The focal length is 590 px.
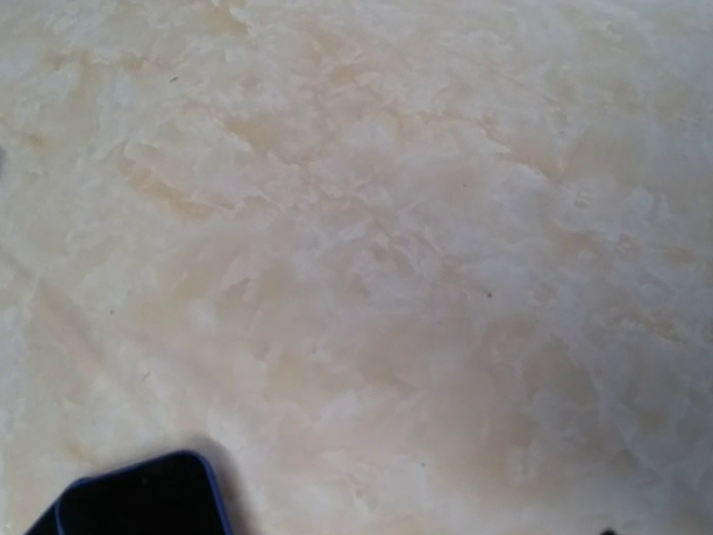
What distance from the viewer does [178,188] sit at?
292mm

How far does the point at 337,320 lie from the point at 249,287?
1.74 inches

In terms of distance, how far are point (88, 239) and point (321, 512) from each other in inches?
6.89

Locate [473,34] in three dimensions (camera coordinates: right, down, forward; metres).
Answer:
(0.066, -0.131, 0.319)

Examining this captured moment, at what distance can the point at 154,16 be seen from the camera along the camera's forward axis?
33.9 cm

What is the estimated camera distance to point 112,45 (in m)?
0.332

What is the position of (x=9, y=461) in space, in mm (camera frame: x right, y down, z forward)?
(-162, 90, 245)

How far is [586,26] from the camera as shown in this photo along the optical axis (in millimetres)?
318

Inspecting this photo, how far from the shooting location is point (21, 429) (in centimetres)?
25.0

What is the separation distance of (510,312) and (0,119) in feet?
1.012

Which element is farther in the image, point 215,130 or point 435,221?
point 215,130

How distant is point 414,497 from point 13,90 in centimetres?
32.4

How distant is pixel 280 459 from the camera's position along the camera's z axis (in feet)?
0.792

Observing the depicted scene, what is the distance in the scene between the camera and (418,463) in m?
0.238

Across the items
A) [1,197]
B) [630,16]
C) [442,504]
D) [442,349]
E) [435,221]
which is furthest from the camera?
[630,16]

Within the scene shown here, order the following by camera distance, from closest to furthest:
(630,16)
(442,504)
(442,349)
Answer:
(442,504) < (442,349) < (630,16)

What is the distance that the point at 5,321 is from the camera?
27.1 cm

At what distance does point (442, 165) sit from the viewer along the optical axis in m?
0.288

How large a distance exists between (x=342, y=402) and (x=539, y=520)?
0.096 m

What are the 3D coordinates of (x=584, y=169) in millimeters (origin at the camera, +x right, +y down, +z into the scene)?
(114, -49, 284)

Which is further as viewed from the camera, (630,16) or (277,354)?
(630,16)

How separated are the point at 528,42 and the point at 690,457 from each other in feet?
0.754
